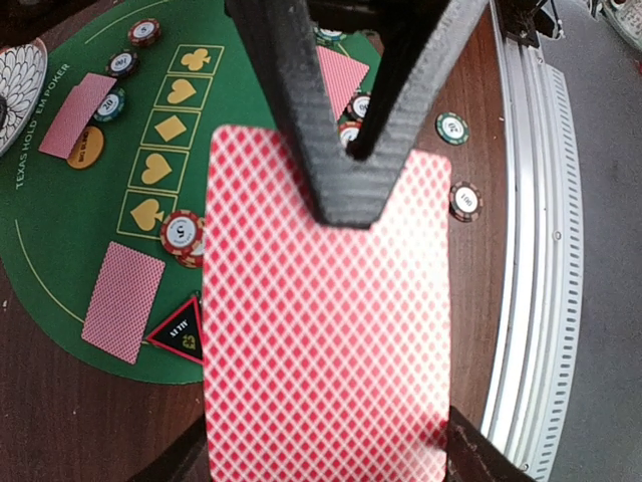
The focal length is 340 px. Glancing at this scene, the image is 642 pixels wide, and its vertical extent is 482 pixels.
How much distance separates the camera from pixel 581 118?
37.9 cm

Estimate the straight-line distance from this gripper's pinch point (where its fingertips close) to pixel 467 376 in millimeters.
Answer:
259

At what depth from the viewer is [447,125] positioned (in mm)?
338

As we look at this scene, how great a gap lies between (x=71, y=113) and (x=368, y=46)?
34.8 cm

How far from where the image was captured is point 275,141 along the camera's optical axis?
0.08 metres

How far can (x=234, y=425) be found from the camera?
7.1cm

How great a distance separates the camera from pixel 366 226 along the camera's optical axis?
0.258 feet

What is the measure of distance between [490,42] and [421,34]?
44.2 cm

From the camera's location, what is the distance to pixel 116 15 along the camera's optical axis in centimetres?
30.8

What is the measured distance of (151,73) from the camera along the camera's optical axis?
30.2cm

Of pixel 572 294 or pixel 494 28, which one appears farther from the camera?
pixel 494 28

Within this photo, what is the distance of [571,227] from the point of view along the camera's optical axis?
0.34 m

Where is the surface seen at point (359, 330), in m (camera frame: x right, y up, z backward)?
(0.007, -0.019, -0.079)

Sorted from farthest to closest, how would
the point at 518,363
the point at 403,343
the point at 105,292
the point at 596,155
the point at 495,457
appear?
the point at 596,155 → the point at 518,363 → the point at 105,292 → the point at 403,343 → the point at 495,457

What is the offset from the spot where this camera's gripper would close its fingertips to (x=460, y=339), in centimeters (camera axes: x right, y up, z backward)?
(12.7, -3.4, -21.3)

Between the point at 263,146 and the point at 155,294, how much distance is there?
0.814ft

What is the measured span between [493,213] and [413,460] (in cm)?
31.3

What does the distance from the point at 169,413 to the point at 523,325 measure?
1.197 ft

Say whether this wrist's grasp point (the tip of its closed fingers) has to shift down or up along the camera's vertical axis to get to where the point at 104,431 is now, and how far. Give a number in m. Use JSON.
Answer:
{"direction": "down", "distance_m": 0.121}

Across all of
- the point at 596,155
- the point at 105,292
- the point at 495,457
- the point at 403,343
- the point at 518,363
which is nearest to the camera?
the point at 495,457

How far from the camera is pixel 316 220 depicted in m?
0.08

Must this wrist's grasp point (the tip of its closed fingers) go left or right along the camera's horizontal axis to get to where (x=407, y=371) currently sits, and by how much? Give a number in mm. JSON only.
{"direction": "right", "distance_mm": 18}

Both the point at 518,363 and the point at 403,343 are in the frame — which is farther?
the point at 518,363

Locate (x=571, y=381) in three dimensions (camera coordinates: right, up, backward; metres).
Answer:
(0.290, -0.156, -0.314)

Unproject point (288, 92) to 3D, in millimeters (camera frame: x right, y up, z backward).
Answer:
(-8, 32, -63)

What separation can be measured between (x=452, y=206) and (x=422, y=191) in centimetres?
25.6

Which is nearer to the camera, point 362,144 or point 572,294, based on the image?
point 362,144
